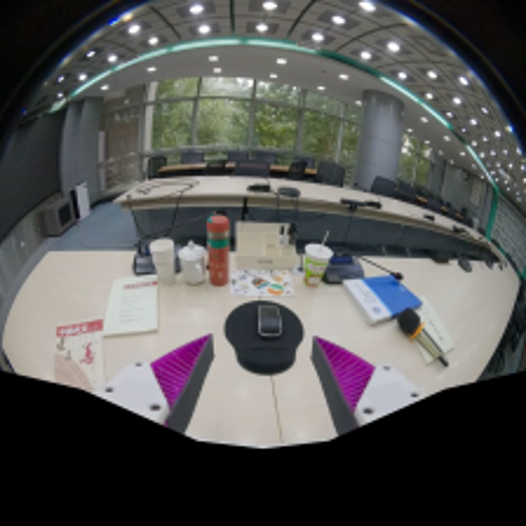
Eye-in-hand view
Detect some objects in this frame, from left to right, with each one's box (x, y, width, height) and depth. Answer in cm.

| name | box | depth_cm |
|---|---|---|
| white paper document | [103, 275, 54, 61] | 53.1 |
| white paper cup | [150, 237, 24, 31] | 56.1 |
| white paper cup | [155, 261, 21, 25] | 60.4 |
| white ceramic teapot | [178, 240, 29, 44] | 59.8 |
| red thermos bottle | [207, 216, 23, 70] | 55.5 |
| black mouse pad | [225, 301, 78, 75] | 44.4 |
| colorful sticker sheet | [230, 270, 64, 28] | 68.5 |
| green and white cup | [303, 244, 30, 42] | 62.1 |
| blue and white book | [343, 275, 80, 49] | 63.6 |
| black microphone | [397, 308, 52, 58] | 48.7 |

